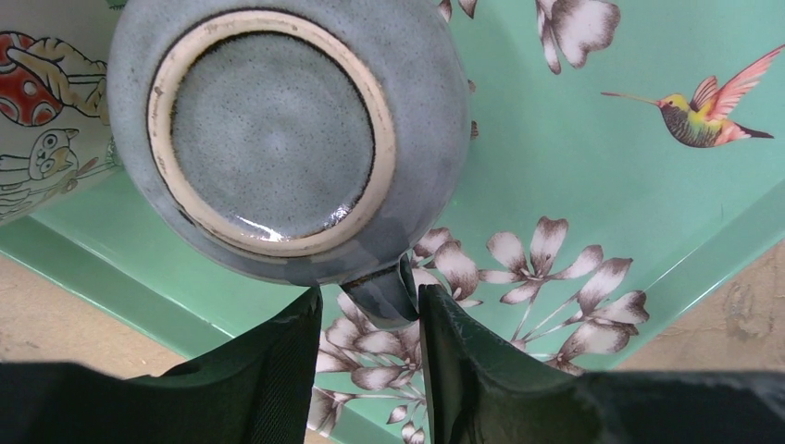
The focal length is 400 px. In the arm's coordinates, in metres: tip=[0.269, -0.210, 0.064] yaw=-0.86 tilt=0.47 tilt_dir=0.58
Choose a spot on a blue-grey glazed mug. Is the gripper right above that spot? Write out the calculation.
Blue-grey glazed mug: at (290, 101)
Where the gripper would land: (377, 292)
Gap right in the picture ≈ -0.018 m
Gap up in the picture ≈ 0.071 m
Picture right, in the arm's axes = (cos(yaw), sin(yaw)) = (cos(-0.86), sin(-0.86)) = (0.652, -0.758)
Picture up, in the arm's axes = (-sin(yaw), cos(yaw)) = (0.758, 0.652)
Move = gap right × picture right + gap up × picture up = -0.018 × (0.652, -0.758) + 0.071 × (0.758, 0.652) = (0.042, 0.060) m
Target = tip + move = (0.269, -0.210) + (0.042, 0.060) = (0.311, -0.150) m
Length of the move = √(0.042² + 0.060²) = 0.073 m
Lined up (within 0.02 m)? 0.073 ≥ 0.02, so no
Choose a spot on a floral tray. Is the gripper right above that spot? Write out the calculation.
Floral tray: at (616, 207)
Where the gripper would land: (377, 292)
Gap right in the picture ≈ 0.116 m
Gap up in the picture ≈ 0.018 m
Picture right, in the arm's axes = (cos(yaw), sin(yaw)) = (cos(-0.86), sin(-0.86)) = (0.652, -0.758)
Picture up, in the arm's axes = (-sin(yaw), cos(yaw)) = (0.758, 0.652)
Move = gap right × picture right + gap up × picture up = 0.116 × (0.652, -0.758) + 0.018 × (0.758, 0.652) = (0.089, -0.076) m
Target = tip + move = (0.269, -0.210) + (0.089, -0.076) = (0.358, -0.286) m
Length of the move = √(0.089² + (-0.076)²) = 0.117 m
Lined up (within 0.02 m)? 0.117 ≥ 0.02, so no
